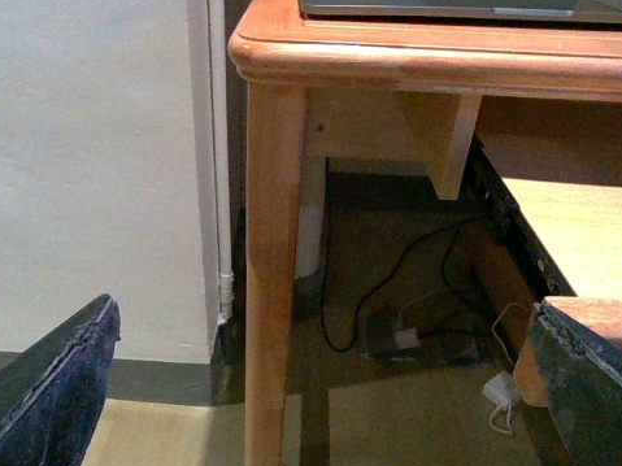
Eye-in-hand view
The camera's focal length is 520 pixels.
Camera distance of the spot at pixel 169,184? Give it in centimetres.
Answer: 70.3 cm
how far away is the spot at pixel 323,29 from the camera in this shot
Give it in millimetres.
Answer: 321 mm
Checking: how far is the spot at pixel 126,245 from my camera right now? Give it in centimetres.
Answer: 75.7 cm
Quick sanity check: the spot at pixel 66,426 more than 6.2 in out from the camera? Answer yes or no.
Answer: no
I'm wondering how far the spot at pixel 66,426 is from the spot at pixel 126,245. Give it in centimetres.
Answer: 71.7 cm
